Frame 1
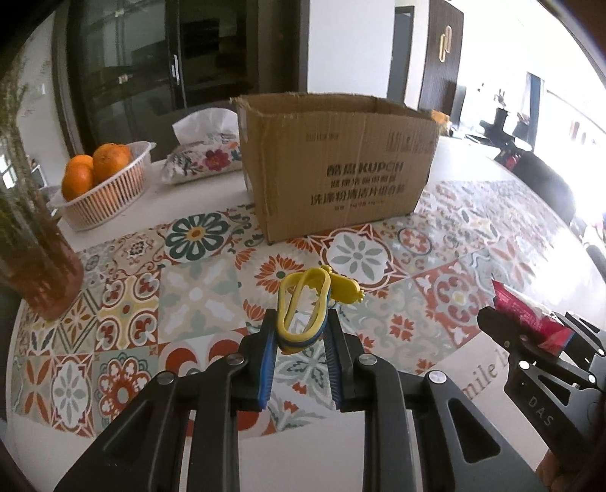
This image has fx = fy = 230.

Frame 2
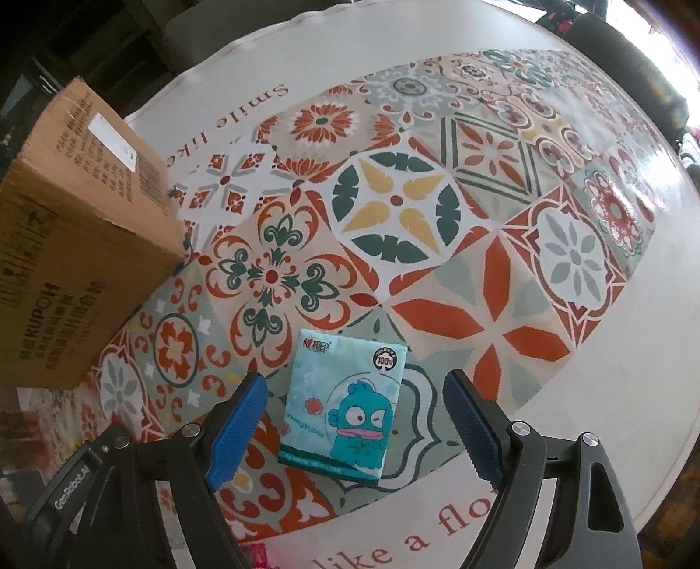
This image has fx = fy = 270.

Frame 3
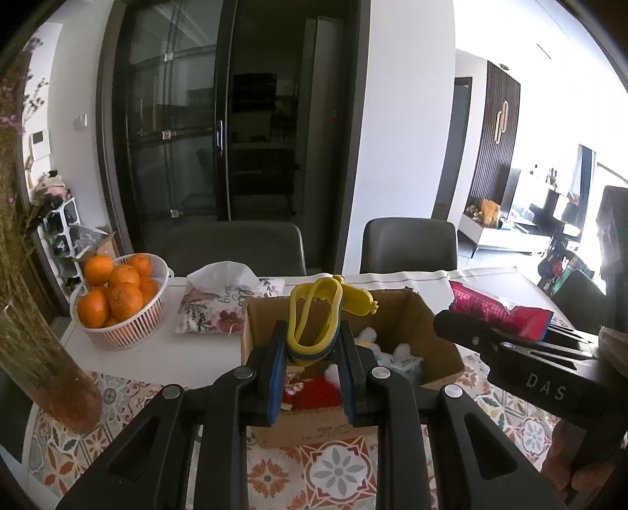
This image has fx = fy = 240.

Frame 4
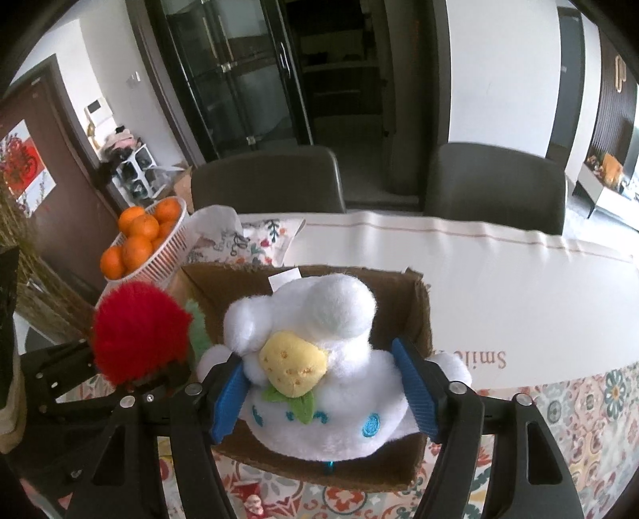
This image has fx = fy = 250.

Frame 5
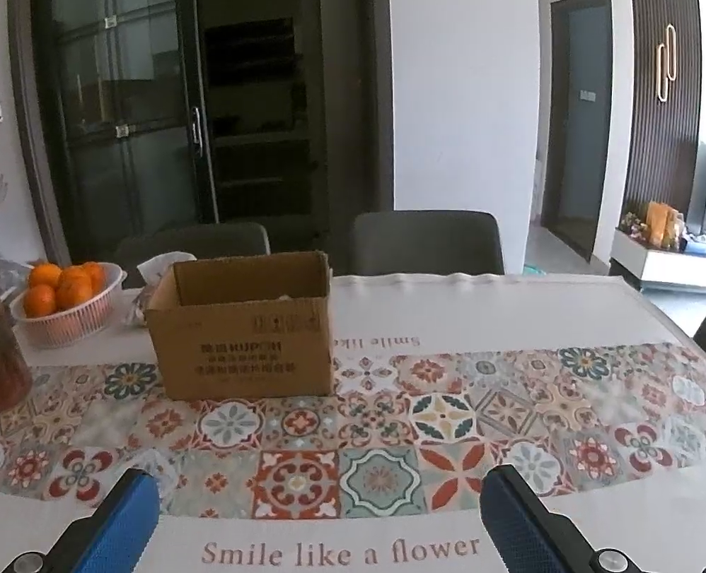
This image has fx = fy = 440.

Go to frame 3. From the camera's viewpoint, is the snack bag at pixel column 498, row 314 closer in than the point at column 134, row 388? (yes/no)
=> yes
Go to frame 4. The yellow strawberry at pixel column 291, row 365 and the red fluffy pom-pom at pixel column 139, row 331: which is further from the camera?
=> red fluffy pom-pom
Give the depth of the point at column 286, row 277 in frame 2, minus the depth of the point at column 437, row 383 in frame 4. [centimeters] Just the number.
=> 8.8
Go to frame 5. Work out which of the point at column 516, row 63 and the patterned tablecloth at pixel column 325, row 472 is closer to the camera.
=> patterned tablecloth at pixel column 325, row 472
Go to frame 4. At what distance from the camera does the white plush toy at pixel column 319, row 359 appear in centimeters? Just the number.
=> 8.2
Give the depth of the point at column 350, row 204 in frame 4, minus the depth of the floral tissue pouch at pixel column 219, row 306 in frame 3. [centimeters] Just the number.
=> 114.6
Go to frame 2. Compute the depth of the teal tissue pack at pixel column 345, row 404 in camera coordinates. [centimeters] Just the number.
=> 11.6
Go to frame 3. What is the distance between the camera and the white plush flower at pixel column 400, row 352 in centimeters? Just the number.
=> 31.8
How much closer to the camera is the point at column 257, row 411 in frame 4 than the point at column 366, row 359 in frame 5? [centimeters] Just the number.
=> 56.2
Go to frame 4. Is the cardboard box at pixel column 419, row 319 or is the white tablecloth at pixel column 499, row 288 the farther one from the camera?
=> white tablecloth
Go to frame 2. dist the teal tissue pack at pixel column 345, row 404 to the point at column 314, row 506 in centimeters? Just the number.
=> 8.6
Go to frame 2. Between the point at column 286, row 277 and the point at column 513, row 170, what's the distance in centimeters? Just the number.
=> 18.1
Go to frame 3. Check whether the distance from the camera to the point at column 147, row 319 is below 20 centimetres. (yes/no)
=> no
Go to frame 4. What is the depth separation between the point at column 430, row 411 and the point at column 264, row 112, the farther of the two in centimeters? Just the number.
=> 108.2
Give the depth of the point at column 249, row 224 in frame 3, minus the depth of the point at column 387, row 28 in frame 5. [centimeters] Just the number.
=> -85.2
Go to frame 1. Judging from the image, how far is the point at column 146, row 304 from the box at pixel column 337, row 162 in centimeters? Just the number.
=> 25.6
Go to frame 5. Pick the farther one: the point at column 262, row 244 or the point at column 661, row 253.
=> point at column 661, row 253
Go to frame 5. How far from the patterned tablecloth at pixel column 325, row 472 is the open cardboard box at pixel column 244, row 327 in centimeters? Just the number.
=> 20.0
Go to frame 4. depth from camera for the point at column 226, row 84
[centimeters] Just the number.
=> 99.9
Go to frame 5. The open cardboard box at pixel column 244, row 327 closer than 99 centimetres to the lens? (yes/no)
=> yes
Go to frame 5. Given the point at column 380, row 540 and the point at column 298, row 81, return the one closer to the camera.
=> point at column 380, row 540
